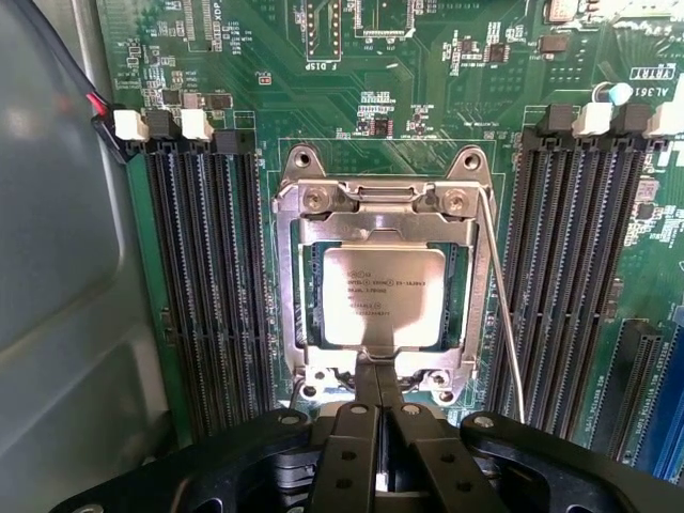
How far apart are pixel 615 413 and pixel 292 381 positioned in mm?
129

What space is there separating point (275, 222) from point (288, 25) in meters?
0.06

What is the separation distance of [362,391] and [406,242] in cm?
5.2

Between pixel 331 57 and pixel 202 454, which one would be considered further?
pixel 331 57

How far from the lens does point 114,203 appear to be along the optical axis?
14.5cm

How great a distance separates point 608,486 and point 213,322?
0.14m

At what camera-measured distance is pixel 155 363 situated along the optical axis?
17.7 cm

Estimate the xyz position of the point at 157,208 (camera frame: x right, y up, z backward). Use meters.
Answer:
(-0.065, 0.019, -0.149)

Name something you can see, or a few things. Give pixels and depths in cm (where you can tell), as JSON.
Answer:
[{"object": "green motherboard", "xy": [429, 96], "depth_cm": 13.3}, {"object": "thin wire lever", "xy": [502, 311]}, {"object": "cpu", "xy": [382, 295], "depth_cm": 15.0}]

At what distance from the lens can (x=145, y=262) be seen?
0.16 metres

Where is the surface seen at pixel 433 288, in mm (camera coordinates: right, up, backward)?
(32, -9, -148)

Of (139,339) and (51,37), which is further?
(139,339)

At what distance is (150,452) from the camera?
178 mm

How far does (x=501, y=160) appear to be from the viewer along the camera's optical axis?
0.454 ft

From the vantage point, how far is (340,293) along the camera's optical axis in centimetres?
15.1

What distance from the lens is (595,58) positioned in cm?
12.6

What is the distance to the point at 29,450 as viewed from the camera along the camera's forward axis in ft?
0.37

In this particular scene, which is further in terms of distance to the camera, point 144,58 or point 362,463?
point 144,58
